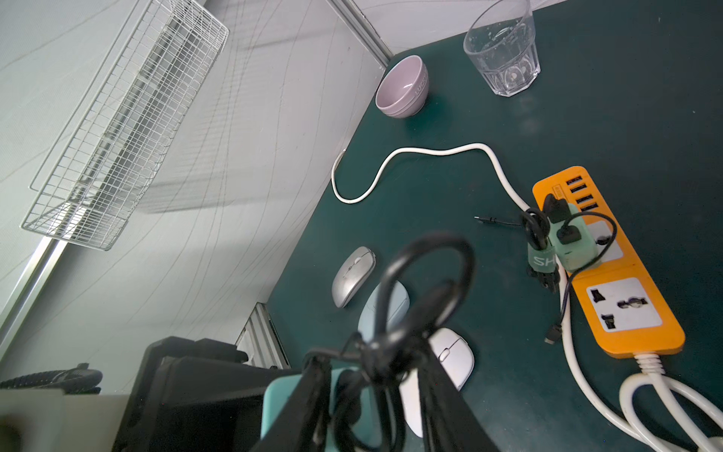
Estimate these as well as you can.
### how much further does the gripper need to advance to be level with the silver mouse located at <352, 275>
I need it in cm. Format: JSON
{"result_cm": 29.2}

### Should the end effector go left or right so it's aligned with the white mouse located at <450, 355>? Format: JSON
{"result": "right"}

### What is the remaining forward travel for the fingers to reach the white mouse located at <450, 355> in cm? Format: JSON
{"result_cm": 13.1}

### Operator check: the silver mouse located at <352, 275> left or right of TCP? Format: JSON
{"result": "left"}

